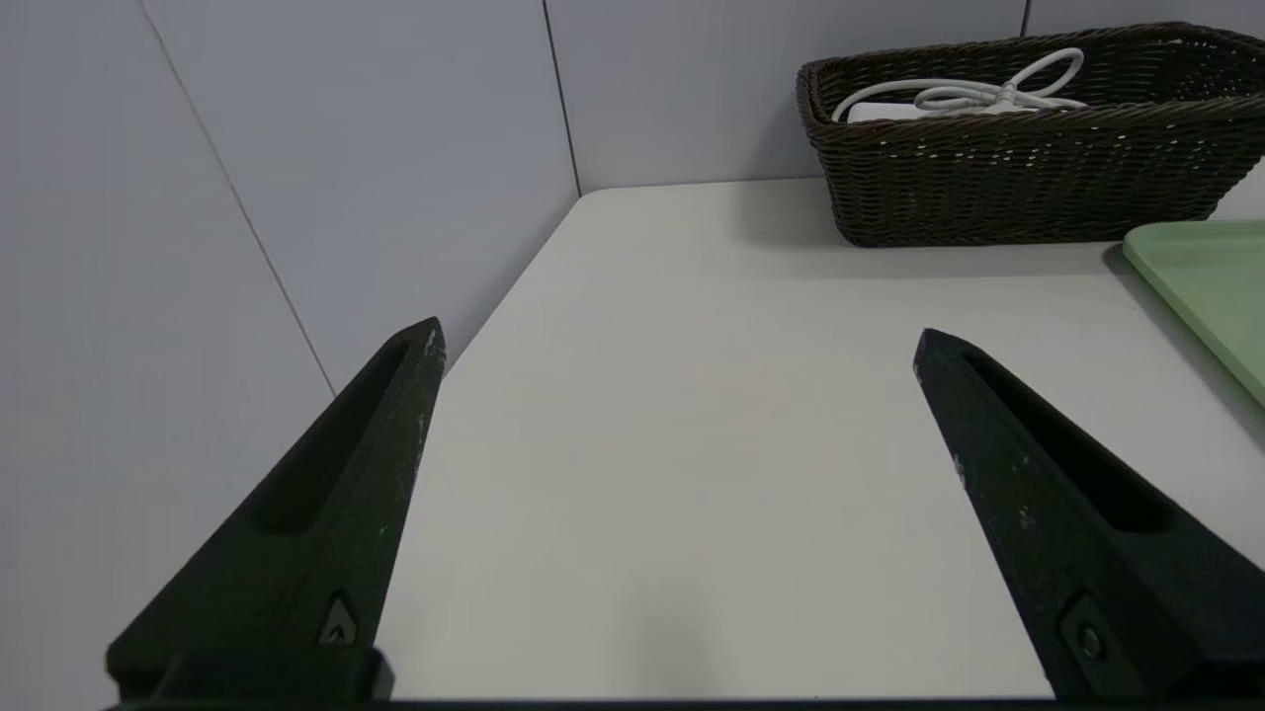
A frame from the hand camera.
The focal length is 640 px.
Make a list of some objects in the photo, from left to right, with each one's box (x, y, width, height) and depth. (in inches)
- dark brown wicker basket: [797, 23, 468, 224], 13.9 in
- white cable: [831, 47, 255, 75], 19.1 in
- white power strip: [847, 102, 90, 21], 20.3 in
- green tray: [1124, 220, 141, 185], 14.9 in

